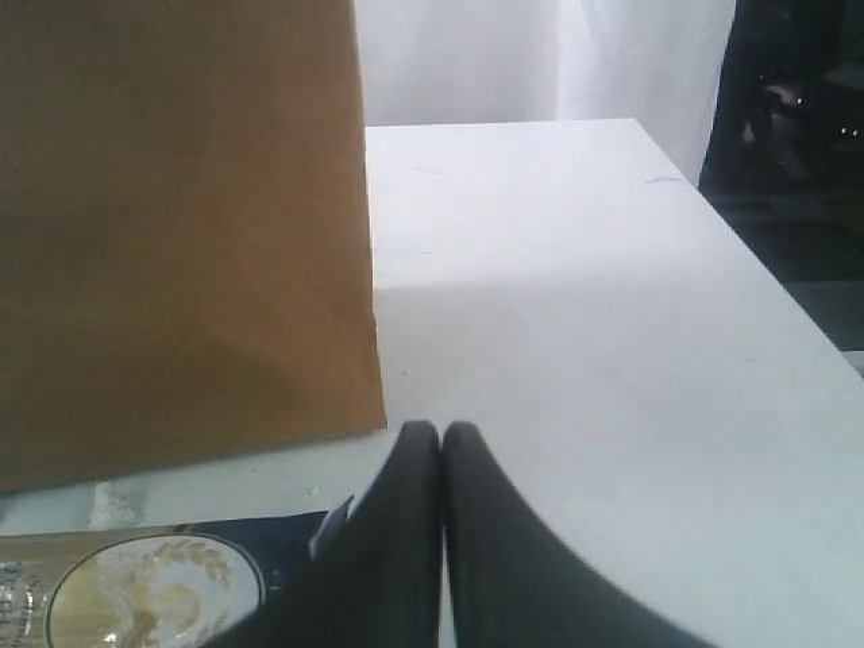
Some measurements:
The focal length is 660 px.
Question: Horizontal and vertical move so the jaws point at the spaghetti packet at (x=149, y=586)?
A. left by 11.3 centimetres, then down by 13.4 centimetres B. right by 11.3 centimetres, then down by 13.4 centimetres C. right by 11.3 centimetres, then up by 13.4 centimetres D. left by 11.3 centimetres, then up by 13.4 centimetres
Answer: A. left by 11.3 centimetres, then down by 13.4 centimetres

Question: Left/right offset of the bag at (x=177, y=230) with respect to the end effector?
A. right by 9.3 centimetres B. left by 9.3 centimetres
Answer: B. left by 9.3 centimetres

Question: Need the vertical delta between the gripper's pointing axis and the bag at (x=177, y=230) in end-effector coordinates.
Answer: Up by 0.8 centimetres.

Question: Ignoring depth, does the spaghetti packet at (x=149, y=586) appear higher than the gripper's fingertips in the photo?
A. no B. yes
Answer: A. no

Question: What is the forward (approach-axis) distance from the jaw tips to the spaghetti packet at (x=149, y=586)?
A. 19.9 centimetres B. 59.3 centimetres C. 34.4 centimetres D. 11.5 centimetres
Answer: D. 11.5 centimetres

